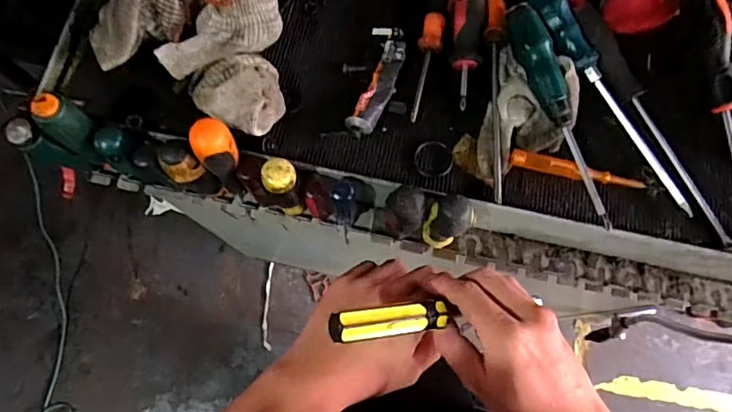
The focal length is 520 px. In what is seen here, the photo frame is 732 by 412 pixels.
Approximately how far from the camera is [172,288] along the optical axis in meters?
1.404

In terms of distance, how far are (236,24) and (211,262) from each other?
1.080 meters

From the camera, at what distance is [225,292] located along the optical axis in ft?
4.583

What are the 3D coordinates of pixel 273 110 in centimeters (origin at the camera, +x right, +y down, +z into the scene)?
(-7.9, -8.1, 44.0)

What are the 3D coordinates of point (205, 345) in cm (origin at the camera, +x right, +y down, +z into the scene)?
(-42.2, 36.9, 136.7)

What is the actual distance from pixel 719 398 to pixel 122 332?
5.130ft

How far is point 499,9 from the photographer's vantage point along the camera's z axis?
18.23 inches

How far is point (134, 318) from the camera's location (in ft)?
4.553

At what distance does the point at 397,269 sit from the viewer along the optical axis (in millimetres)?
418

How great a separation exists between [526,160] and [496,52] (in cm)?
10.5

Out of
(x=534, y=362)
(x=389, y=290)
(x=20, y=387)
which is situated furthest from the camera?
(x=20, y=387)

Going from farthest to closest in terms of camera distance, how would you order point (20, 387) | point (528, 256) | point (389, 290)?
point (20, 387) → point (528, 256) → point (389, 290)

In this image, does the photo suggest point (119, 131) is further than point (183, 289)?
No

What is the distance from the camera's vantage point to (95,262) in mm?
1414

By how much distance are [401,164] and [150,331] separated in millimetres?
1170

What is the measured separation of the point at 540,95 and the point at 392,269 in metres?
0.189

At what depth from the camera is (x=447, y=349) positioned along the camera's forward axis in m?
0.359

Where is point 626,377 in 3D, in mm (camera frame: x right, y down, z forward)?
(678, 447, 1350)

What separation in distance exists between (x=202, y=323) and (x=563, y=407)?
1.207 meters

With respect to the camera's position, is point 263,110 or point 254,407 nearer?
point 254,407

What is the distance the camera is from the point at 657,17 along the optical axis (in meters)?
0.452

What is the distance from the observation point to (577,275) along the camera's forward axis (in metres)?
0.486

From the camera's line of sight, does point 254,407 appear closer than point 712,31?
Yes
